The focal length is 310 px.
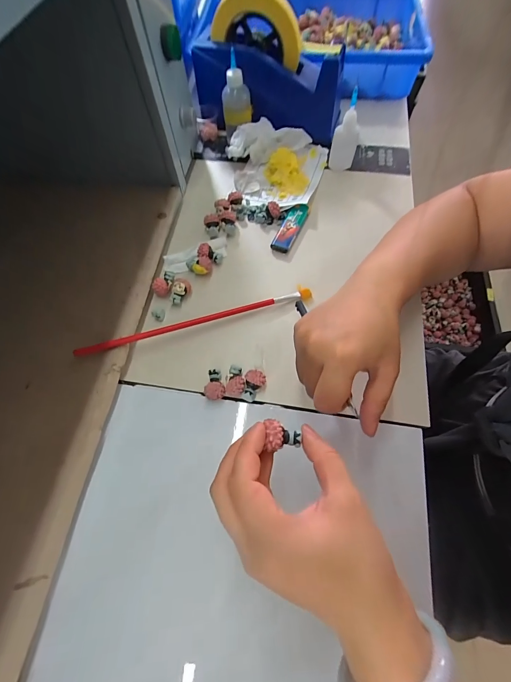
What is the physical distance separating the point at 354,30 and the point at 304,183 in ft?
1.017

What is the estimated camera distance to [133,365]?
315 millimetres

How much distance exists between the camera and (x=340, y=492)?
0.550ft

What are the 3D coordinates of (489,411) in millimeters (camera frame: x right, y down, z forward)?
(216, 65, 282)

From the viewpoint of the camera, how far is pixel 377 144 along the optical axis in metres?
0.458

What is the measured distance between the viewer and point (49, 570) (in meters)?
0.232

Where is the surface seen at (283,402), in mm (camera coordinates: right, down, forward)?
(26, 59, 293)

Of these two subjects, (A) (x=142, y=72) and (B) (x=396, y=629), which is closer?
(B) (x=396, y=629)

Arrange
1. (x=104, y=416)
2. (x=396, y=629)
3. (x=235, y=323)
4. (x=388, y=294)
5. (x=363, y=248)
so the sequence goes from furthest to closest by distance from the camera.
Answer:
(x=363, y=248) > (x=235, y=323) > (x=104, y=416) > (x=388, y=294) > (x=396, y=629)

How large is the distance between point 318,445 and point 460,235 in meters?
0.249

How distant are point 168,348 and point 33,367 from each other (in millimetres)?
131

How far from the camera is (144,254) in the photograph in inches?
14.02

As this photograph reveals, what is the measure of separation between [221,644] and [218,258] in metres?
0.346

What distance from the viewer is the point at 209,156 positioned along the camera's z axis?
454 millimetres

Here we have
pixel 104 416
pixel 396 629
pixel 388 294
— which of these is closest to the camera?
pixel 396 629

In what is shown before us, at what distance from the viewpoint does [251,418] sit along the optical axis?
28.9 centimetres

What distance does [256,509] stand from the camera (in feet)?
0.497

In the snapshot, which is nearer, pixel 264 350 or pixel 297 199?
pixel 264 350

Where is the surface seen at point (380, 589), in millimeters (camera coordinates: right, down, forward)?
(62, 123, 152)

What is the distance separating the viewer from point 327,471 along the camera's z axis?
176 millimetres

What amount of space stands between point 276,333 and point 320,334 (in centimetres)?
11.3

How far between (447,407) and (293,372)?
0.869 feet

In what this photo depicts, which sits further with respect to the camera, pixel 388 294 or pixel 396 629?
pixel 388 294
